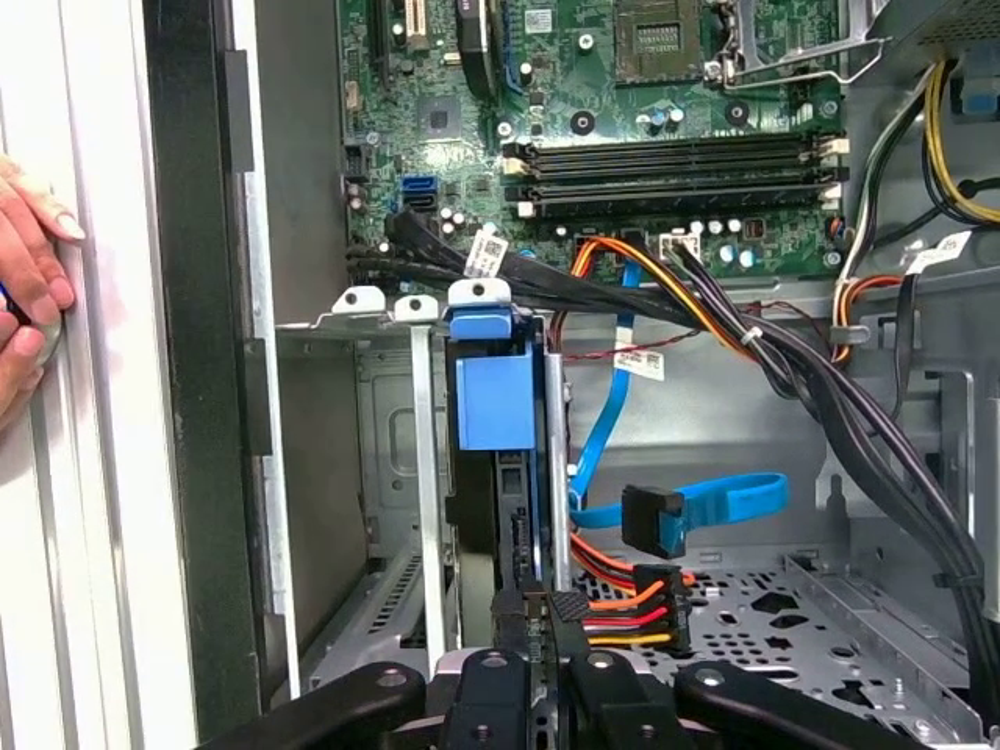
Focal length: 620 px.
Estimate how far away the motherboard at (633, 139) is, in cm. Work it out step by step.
Real size ≈ 24.1 cm
Edges: (346, 139), (844, 139)
Apparent size = 844 − 346 = 498 px
Depth = focal length × real size / apparent size = 620 × 24.1 / 498 = 30.0 cm
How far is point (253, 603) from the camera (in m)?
0.166
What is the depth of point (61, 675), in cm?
35.8
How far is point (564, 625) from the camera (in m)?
0.137
